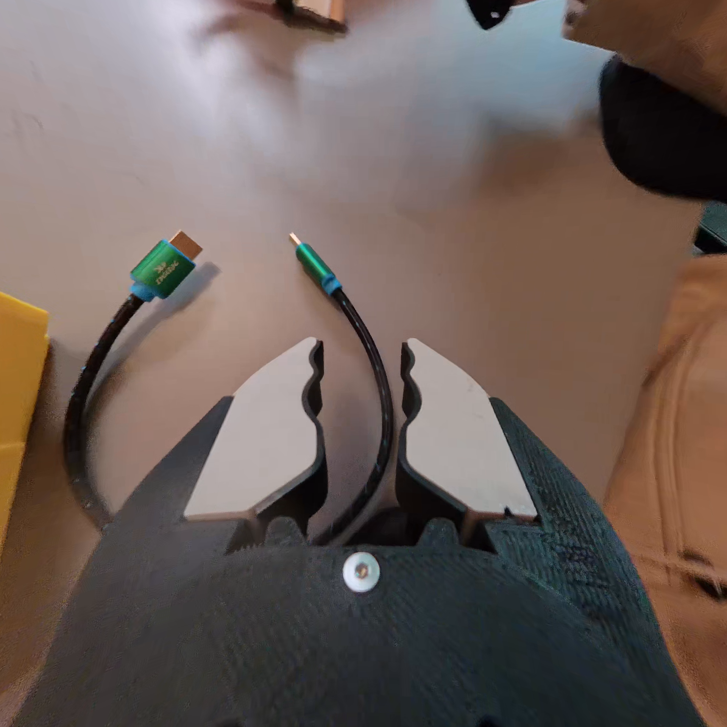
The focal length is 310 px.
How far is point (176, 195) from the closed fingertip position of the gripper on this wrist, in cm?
15.8

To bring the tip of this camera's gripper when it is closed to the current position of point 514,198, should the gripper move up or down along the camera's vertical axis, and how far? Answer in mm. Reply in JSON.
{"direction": "up", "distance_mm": 110}

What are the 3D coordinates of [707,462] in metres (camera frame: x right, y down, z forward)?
(0.195, 0.056, 0.173)

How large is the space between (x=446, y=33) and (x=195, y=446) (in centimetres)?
32.9

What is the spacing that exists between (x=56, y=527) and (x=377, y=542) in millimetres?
167

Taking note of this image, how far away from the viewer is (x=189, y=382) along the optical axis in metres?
0.176

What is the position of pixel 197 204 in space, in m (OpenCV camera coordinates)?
(-0.104, -0.100, 0.191)

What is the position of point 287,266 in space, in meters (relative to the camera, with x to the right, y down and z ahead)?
(-0.048, -0.061, 0.193)

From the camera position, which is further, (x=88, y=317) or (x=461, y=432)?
(x=88, y=317)

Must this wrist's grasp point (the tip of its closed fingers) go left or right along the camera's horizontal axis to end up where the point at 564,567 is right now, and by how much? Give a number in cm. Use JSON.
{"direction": "right", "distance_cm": 3.6}

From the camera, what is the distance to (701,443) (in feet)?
0.579

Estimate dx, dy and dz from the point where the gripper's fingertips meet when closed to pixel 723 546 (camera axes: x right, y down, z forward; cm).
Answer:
(19.5, 10.8, 2.1)

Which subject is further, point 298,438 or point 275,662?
point 298,438

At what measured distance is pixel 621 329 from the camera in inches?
8.43

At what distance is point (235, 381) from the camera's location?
18.0cm

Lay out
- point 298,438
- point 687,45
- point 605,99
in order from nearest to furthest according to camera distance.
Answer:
point 298,438
point 687,45
point 605,99

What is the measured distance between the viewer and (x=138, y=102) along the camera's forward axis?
0.196m

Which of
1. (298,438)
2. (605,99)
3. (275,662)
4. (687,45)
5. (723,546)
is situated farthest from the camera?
(605,99)

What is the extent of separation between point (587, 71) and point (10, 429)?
435 millimetres

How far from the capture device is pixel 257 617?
45mm

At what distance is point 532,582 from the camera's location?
4.9cm

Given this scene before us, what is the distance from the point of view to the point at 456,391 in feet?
0.313

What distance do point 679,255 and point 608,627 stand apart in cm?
29.5

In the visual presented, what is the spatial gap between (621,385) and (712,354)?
0.171 feet

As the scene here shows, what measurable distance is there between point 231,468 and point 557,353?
21.3 cm

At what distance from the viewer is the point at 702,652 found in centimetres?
16.3

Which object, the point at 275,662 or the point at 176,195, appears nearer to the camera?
the point at 275,662
